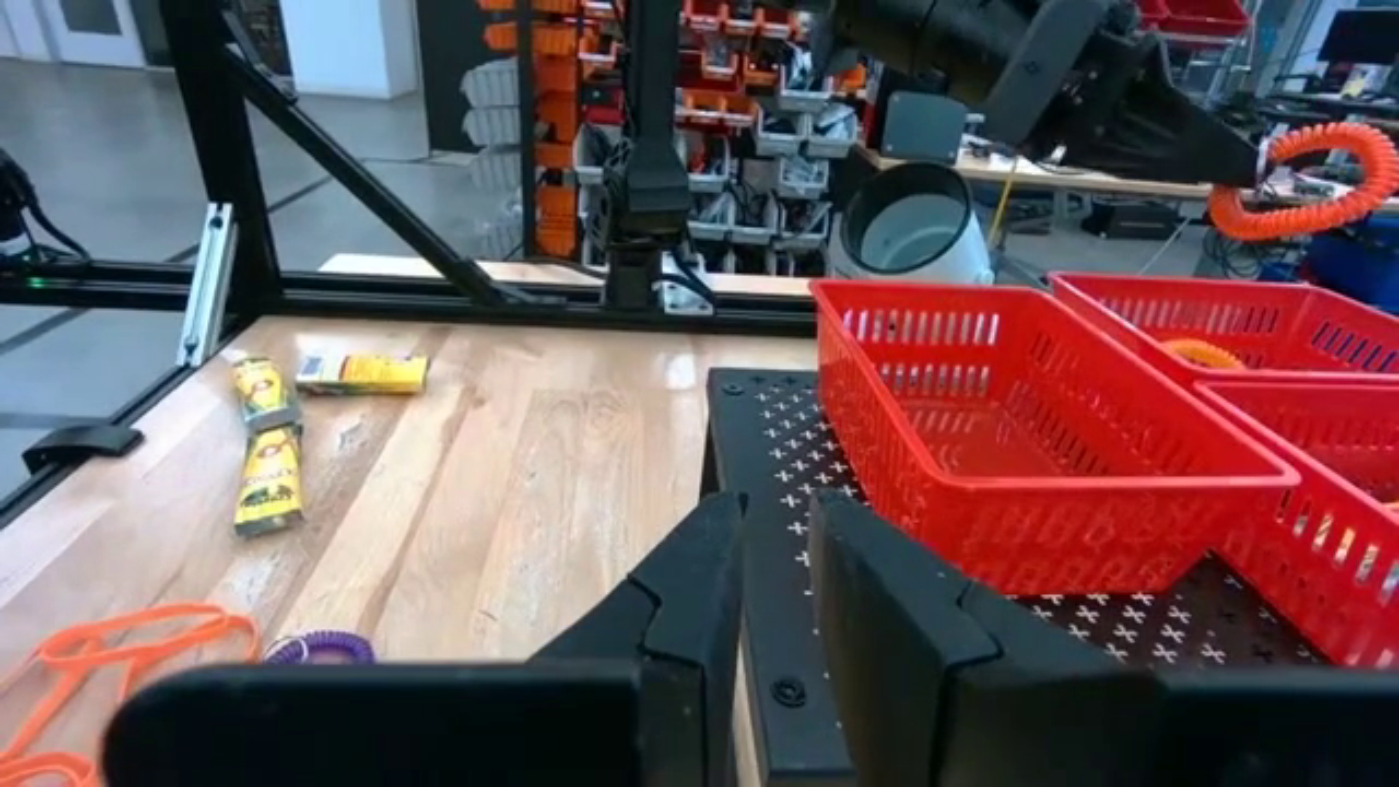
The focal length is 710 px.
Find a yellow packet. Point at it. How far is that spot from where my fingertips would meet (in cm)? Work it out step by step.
Where the fingertips would meet: at (770, 517), depth ≈ 10.9 cm
Yellow packet: at (269, 495), depth ≈ 42.4 cm
Forward = object depth - fingertip depth = 42.4 - 10.9 = 31.5 cm
Right of the fingertips ≈ -27.0 cm
Down from the fingertips ≈ 4.1 cm
Total distance = √(forward² + right² + down²) = √(31.5² + (-27.0)² + 4.1²) = 41.7 cm
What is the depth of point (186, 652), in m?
0.343
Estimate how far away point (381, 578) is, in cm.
39.9
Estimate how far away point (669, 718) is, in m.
0.041
